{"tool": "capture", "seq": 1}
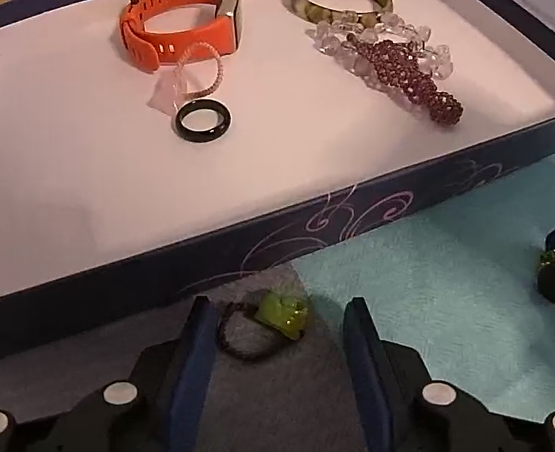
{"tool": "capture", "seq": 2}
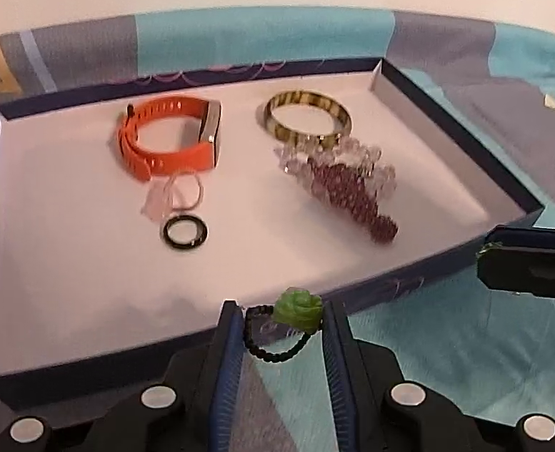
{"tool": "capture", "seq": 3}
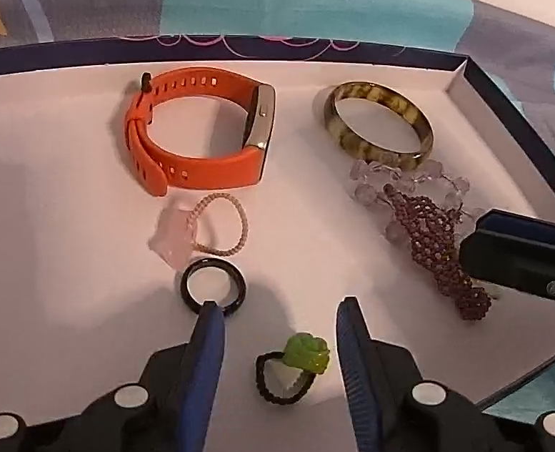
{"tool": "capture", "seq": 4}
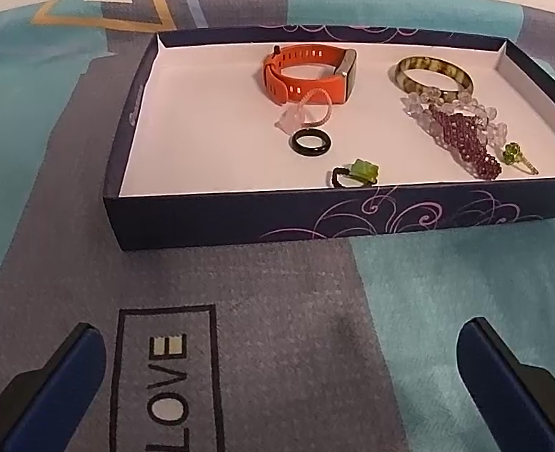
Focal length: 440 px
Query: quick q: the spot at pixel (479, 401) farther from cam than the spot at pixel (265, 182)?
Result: Nope.
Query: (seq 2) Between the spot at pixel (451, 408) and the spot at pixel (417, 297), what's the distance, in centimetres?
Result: Estimated: 14 cm.
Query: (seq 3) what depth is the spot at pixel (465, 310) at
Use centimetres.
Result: Depth: 17 cm.
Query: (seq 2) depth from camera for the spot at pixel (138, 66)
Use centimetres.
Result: Approximately 32 cm.
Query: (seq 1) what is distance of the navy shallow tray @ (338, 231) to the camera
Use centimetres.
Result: 14 cm or so.
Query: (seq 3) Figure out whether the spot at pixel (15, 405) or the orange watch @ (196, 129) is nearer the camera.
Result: That would be the spot at pixel (15, 405).
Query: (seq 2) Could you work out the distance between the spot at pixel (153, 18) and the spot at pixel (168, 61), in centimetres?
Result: Just about 4 cm.
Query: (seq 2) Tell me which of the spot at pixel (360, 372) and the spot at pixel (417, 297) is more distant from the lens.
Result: The spot at pixel (417, 297) is further away.
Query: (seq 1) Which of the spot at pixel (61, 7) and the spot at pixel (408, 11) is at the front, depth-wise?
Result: The spot at pixel (61, 7).
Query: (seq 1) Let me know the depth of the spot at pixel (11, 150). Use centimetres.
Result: I'd say 16 cm.
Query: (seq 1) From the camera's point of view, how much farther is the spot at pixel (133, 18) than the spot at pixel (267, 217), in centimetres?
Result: 8 cm, approximately.
